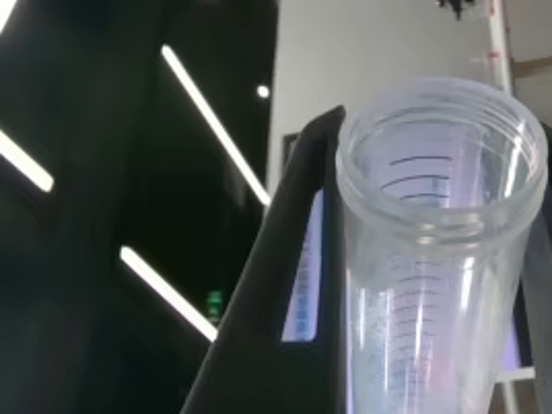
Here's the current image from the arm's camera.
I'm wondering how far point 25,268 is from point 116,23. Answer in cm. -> 181.6
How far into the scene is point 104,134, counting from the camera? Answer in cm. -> 463.9
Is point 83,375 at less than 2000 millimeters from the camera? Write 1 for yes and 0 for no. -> 0
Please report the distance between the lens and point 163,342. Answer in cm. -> 483.4
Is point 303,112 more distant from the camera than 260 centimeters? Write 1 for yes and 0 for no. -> 1
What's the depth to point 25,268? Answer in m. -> 4.111
